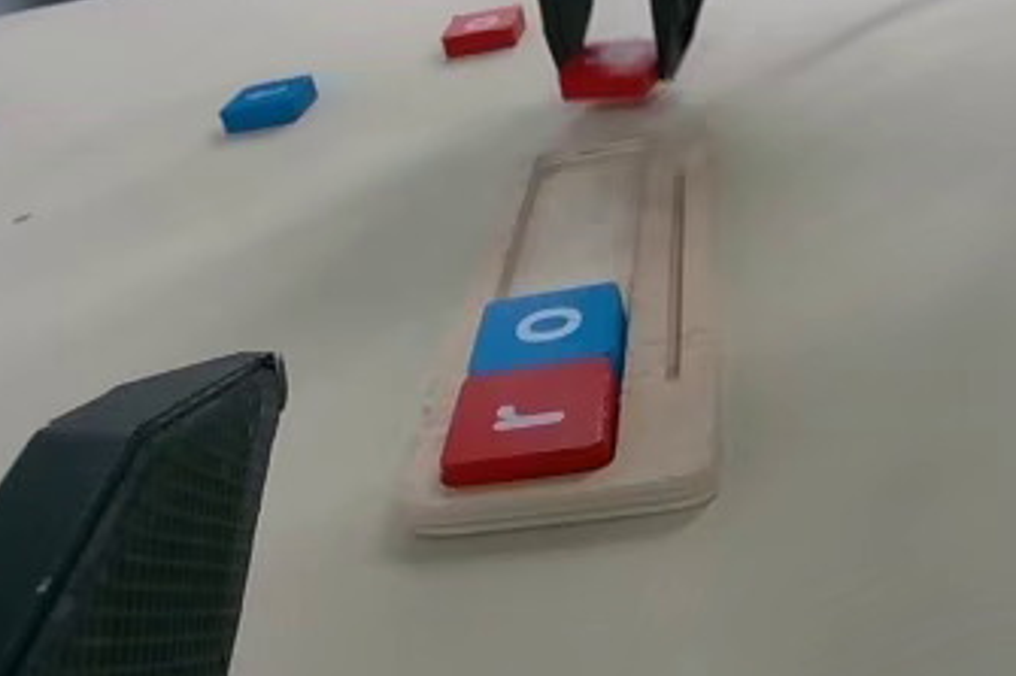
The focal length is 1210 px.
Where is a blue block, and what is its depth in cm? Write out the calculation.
Location: (544, 328)
Edge pixels: (480, 328), (626, 328)
Apparent size = 626 - 480 = 146 px
True size ≈ 3.1 cm
Distance from the camera = focal length · true size / apparent size = 1210 · 3.1 / 146 = 25.7 cm
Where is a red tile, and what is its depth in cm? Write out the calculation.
Location: (544, 419)
Edge pixels: (448, 434), (616, 412)
Apparent size = √((616 - 448)² + (434 - 412)²) = 169 px
True size ≈ 3.1 cm
Distance from the camera = focal length · true size / apparent size = 1210 · 3.1 / 169 = 22.2 cm
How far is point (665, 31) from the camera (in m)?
0.370
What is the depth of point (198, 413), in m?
0.083
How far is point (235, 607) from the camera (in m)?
0.089
